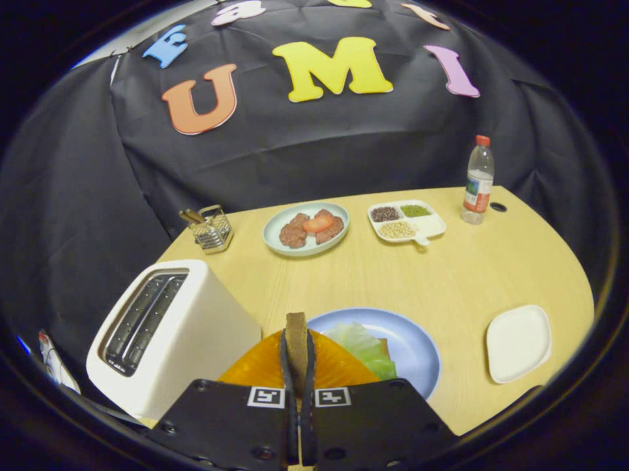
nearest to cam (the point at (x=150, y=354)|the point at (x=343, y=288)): The point at (x=150, y=354)
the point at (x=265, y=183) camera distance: 715 mm
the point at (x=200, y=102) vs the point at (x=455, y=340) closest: The point at (x=455, y=340)
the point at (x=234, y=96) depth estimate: 529 mm
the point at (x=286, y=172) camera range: 693 mm
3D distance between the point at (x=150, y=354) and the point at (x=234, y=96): 799 mm
